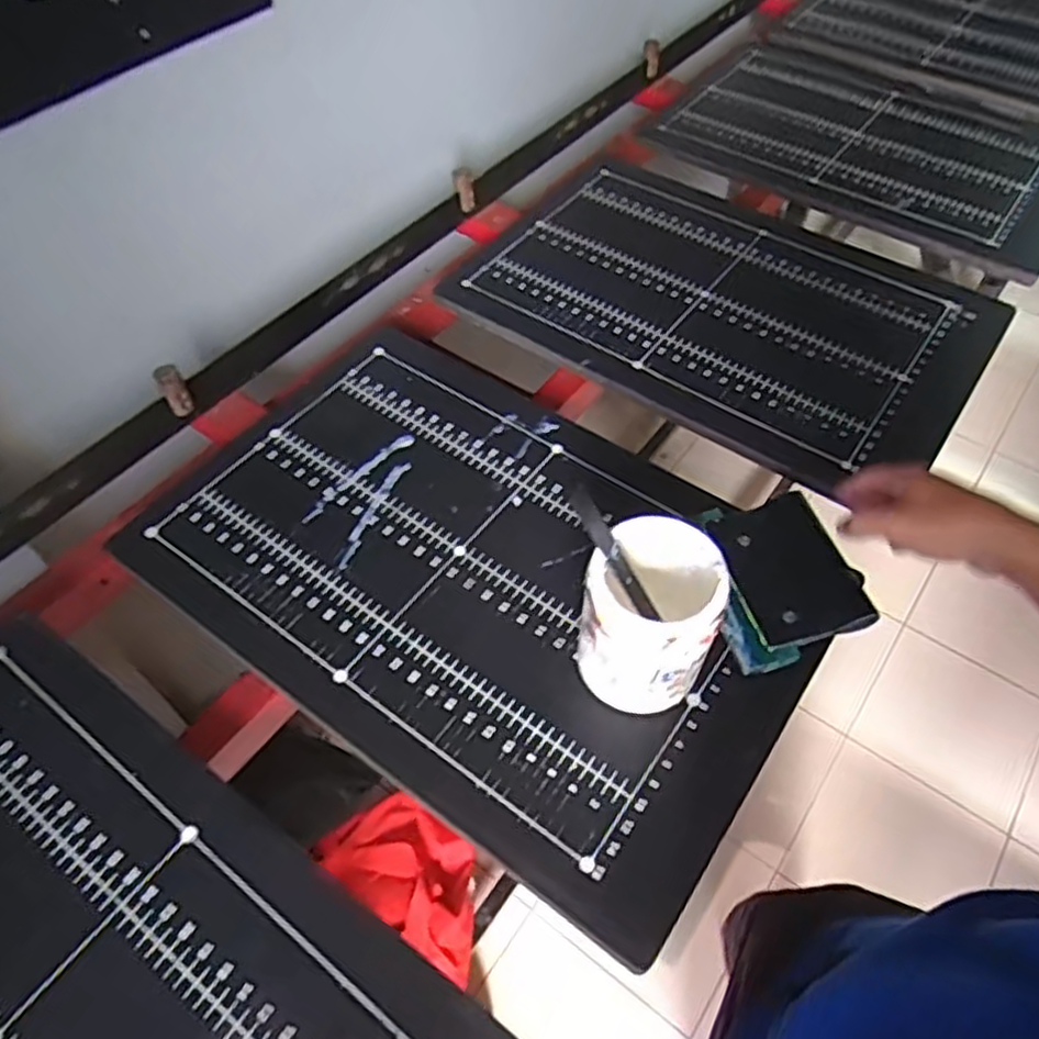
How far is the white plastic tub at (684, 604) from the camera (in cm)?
61.2
